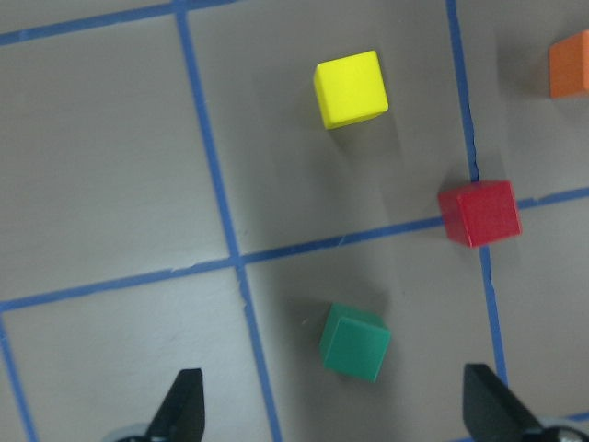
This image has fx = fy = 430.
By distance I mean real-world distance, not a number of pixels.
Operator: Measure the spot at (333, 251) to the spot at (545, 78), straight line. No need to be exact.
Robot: 10 inches
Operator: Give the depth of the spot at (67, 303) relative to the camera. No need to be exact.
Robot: 16 inches
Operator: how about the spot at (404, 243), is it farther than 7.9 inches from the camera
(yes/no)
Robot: yes
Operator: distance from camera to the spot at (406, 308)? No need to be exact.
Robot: 17 inches
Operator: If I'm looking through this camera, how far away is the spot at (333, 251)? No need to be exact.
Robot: 16 inches
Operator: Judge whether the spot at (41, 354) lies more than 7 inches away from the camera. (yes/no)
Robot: yes
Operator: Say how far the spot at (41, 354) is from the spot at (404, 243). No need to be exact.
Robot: 15 inches
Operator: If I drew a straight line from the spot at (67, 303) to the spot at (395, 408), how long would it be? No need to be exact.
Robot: 13 inches
